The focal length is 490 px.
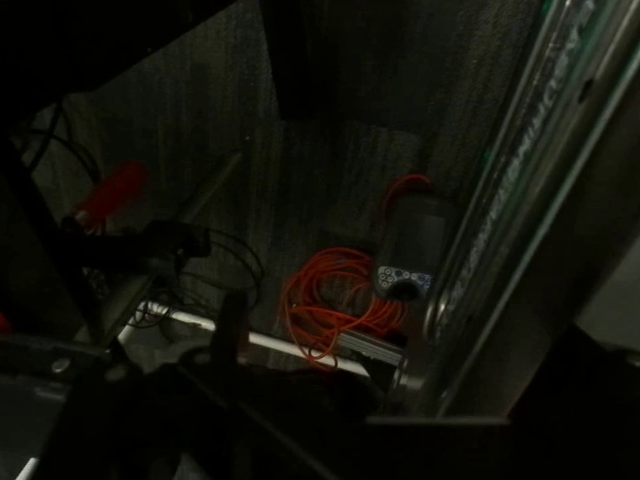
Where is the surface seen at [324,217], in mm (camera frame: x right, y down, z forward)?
(9, -56, 1239)

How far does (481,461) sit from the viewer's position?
8.8 cm

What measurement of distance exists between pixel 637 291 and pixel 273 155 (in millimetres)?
1015

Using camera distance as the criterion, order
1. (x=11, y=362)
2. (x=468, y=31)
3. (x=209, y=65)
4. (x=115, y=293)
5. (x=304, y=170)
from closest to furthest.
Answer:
(x=11, y=362)
(x=115, y=293)
(x=468, y=31)
(x=209, y=65)
(x=304, y=170)

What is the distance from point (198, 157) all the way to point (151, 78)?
0.679 feet

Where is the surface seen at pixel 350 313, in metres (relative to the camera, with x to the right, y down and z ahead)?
(0.081, 0.200, 1.344)

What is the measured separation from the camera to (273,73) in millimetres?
959

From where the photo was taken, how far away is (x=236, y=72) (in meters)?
1.048

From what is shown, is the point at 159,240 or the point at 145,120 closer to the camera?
the point at 159,240

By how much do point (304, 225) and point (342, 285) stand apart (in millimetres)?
195

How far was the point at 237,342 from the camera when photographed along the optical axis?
0.125 meters

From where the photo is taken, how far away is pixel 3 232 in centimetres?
22.8

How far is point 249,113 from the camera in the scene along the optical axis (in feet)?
3.609

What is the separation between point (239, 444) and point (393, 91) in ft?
3.309

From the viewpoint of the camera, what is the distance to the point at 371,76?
3.329 ft

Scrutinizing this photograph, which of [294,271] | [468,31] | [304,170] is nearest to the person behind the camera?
[468,31]

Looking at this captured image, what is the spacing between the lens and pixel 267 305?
4.802 ft

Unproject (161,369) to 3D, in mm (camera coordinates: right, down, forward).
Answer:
(-39, 32, 117)

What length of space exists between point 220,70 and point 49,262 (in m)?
0.902

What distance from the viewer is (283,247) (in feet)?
4.326

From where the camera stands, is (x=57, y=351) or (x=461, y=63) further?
(x=461, y=63)

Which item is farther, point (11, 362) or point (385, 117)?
point (385, 117)

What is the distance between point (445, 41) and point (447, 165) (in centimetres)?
26.5
